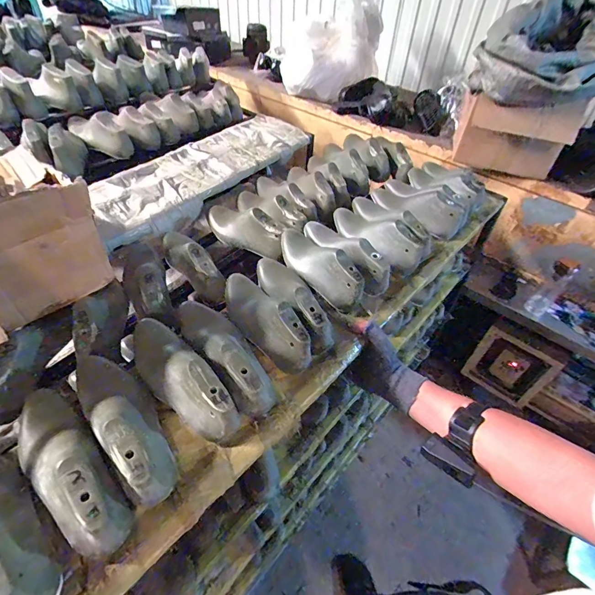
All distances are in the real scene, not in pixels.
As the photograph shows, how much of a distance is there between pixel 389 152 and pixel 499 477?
36.81 inches

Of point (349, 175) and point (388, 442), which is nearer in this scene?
point (349, 175)

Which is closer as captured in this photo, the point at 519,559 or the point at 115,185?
the point at 115,185

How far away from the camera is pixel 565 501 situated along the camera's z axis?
0.38m

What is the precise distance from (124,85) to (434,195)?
3.733ft

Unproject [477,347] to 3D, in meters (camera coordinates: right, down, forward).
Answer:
(0.669, 0.186, 1.335)

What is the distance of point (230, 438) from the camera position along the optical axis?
1.466 feet

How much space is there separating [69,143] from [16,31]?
124.1 centimetres

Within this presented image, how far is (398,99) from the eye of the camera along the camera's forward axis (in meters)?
1.59

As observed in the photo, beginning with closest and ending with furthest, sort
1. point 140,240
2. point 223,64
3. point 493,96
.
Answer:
point 140,240
point 493,96
point 223,64

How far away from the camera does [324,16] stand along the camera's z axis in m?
2.02

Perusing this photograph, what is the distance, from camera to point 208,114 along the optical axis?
1.26 m

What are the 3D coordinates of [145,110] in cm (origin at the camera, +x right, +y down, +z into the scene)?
(-48.6, -59.8, 114.7)

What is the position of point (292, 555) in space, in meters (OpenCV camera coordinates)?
(-0.018, 0.879, 1.225)

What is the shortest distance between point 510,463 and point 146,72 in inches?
61.47

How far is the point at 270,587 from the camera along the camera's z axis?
3.797 ft

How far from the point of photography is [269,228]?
0.79 metres

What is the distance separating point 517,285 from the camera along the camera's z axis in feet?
4.08

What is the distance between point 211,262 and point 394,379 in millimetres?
400

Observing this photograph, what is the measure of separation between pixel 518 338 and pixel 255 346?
40.81 inches

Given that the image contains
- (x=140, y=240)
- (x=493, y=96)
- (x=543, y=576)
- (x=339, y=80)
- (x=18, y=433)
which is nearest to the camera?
(x=18, y=433)

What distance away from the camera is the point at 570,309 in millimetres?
1185
